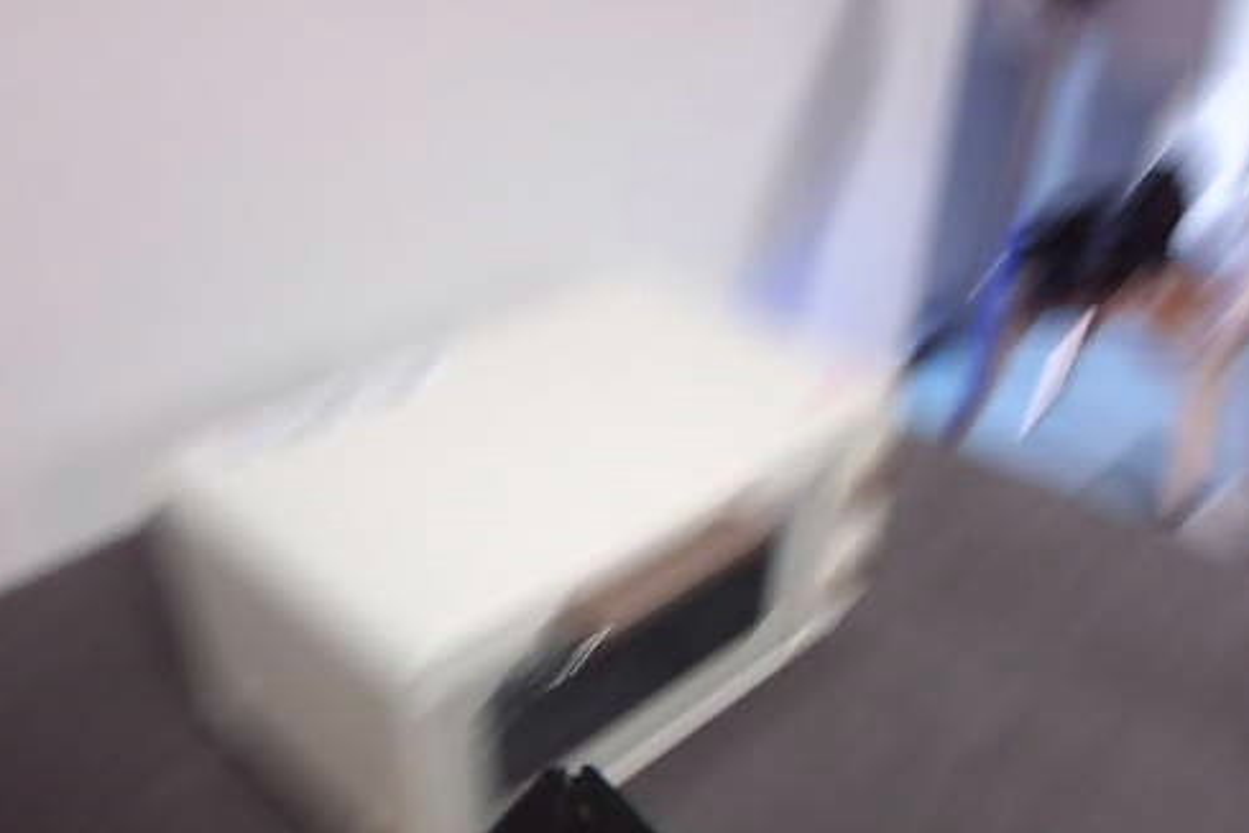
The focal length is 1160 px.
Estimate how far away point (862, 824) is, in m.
0.65
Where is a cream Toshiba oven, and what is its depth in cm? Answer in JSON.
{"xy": [517, 550], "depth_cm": 52.0}
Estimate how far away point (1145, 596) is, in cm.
81.2
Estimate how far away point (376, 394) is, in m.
0.62
